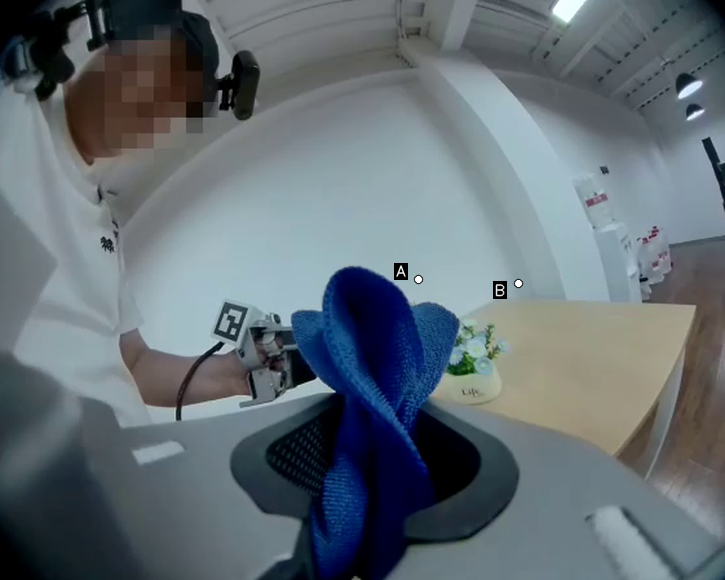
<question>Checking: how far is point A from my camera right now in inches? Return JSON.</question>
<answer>{"answer_in": 42.2}</answer>
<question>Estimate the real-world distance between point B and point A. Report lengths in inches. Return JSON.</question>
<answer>{"answer_in": 27.7}</answer>
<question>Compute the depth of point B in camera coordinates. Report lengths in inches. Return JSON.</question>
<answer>{"answer_in": 41.3}</answer>
